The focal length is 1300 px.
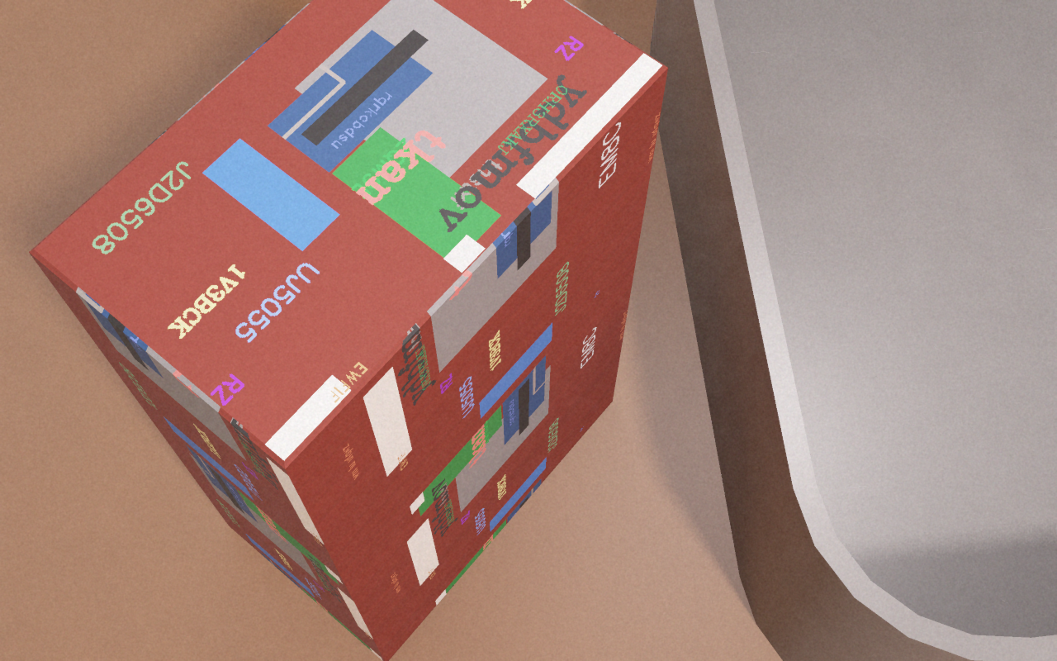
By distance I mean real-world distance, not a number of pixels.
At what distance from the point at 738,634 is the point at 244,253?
0.19m

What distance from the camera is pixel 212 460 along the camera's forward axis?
0.26 meters

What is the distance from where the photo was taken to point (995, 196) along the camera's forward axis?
0.40 meters

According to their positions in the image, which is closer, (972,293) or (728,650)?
(728,650)

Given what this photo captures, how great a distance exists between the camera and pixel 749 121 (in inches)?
16.28

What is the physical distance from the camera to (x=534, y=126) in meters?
0.22

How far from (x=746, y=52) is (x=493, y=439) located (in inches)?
7.61

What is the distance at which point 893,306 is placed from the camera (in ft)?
1.27

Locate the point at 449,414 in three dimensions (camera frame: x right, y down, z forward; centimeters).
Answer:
(-1.5, 1.6, 25.2)

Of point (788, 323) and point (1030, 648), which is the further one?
point (788, 323)

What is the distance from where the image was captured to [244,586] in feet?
1.16

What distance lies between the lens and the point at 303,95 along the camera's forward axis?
227mm

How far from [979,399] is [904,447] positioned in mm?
28

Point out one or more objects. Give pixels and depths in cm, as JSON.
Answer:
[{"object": "box", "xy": [378, 282], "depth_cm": 21.2}]

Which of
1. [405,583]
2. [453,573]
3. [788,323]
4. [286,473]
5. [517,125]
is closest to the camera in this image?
[286,473]

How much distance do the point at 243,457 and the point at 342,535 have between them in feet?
0.10

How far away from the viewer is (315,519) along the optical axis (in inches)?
8.86

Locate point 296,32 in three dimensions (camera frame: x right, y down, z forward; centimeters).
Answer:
(-4.1, -5.3, 23.2)
